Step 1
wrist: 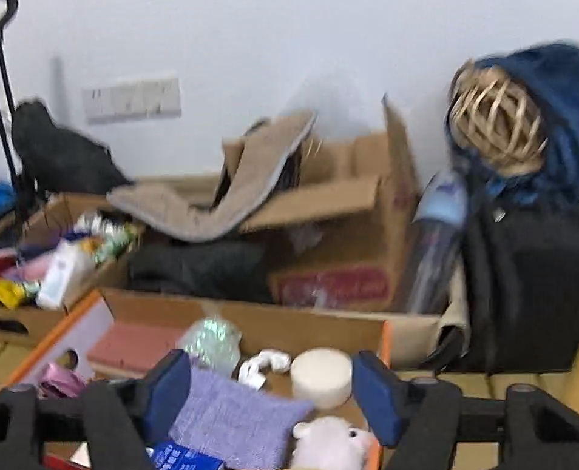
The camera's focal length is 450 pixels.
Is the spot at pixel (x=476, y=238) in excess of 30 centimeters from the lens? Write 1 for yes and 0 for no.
1
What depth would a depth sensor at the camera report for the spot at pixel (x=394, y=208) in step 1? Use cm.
58.8 centimeters
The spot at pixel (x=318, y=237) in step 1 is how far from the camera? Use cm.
61.1 centimeters
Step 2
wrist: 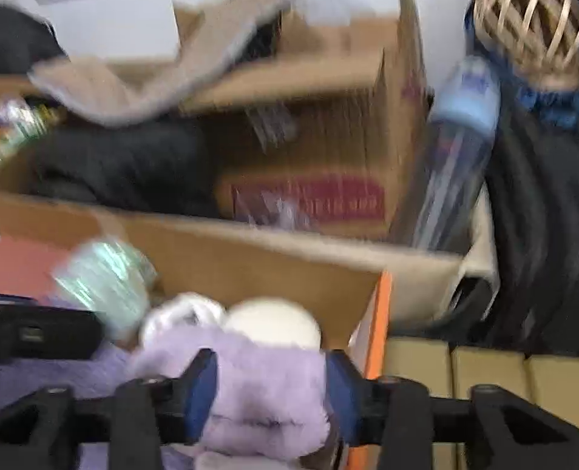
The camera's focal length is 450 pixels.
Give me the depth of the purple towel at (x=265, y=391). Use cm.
19.2 centimeters
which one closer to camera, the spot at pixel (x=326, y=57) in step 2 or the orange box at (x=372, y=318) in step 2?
The orange box at (x=372, y=318) in step 2
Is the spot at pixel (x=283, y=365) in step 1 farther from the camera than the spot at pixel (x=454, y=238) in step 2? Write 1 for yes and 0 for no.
1
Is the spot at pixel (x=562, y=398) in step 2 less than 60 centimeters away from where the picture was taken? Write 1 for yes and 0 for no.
1
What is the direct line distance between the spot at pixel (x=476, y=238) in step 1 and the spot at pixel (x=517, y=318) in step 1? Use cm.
13.6 centimeters
